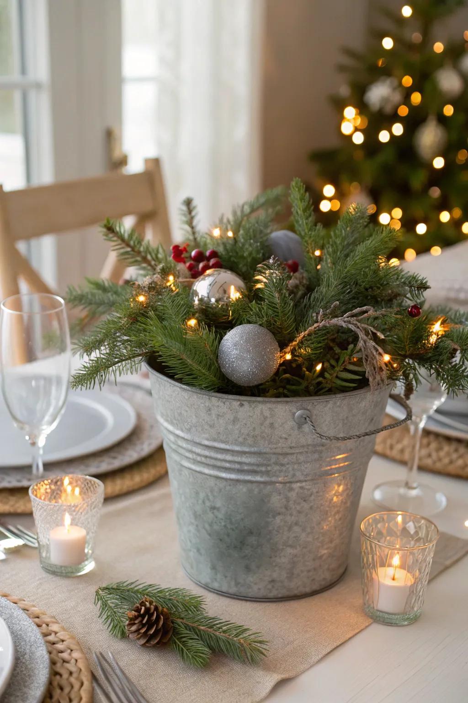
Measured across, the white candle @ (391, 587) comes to three centimetres.
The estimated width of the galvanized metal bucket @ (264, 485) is twenty-three centimetres.
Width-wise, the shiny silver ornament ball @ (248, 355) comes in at five centimetres.
